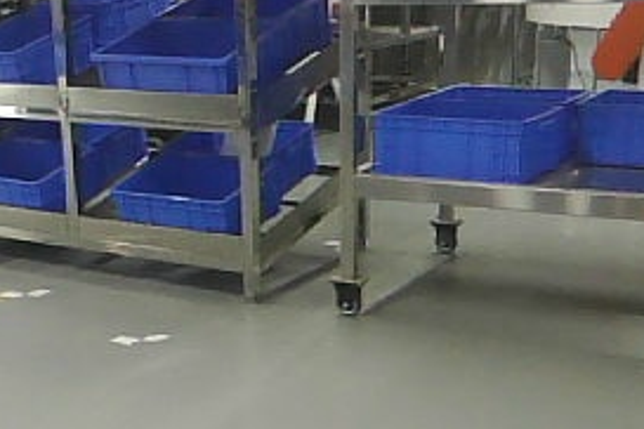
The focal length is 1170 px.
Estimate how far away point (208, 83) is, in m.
2.950
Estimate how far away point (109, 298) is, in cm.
312.3
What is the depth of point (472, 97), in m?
3.124
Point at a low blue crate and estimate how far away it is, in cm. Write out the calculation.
Pixel: (508, 135)
Endpoints: (375, 128), (575, 139)
Span in pixels = sqrt((575 - 375)^2 + (139 - 128)^2) = 200 px
True span ≈ 49.0 cm
Depth = focal length * true span / span in pixels = 1170 * 49.0 / 200 = 286.6 cm
